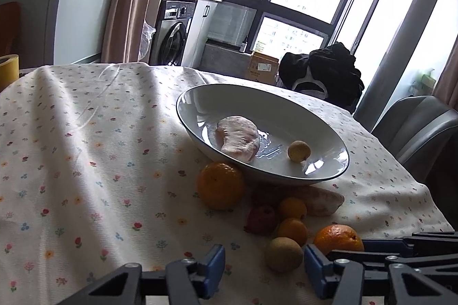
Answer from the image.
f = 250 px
- If the photo is rotated 90 degrees clockwise, which ends up farther left: the brownish small fruit @ 284,254 or the pomelo segment?
- The brownish small fruit
- In standard image coordinates, where y grows downward, which of the small round fruit @ 298,151 or the dark red fruit @ 262,219 has the smaller y value?
- The small round fruit
- Pulled directly away from the camera, would the pomelo segment lead the way ahead of the brownish small fruit @ 284,254?
- Yes
- Should the photographer's focus distance for the dark red fruit @ 262,219 be set farther or nearer compared with that for the small round fruit @ 298,151?
- Nearer
- Scanning the photo from its left edge to its right, does the centre come after or before the small round fruit @ 298,151?
- Before
